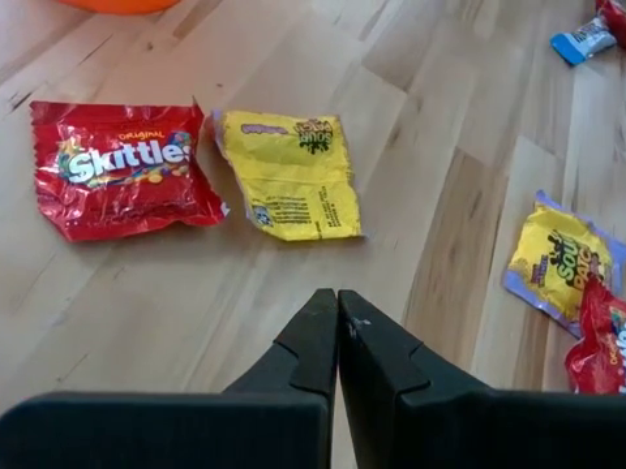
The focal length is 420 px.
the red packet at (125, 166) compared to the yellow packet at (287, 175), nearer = red packet
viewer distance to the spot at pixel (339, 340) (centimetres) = 8.5
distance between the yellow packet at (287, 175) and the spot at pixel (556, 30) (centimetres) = 34.7
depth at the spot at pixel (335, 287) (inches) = 8.2
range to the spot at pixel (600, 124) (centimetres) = 36.1
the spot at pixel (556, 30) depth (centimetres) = 40.5
